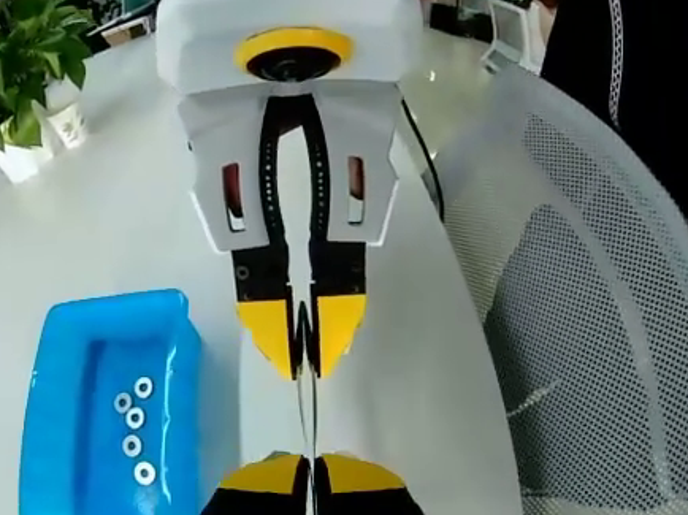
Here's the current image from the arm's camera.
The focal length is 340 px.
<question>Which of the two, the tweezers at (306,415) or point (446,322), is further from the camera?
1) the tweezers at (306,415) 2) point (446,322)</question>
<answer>2</answer>
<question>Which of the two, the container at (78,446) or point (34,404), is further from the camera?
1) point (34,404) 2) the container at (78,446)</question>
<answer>2</answer>
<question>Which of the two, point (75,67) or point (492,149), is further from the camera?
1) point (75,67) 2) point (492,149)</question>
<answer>1</answer>
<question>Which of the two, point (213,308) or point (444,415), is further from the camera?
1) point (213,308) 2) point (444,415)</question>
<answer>1</answer>
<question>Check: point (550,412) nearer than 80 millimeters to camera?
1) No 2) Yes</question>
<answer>1</answer>
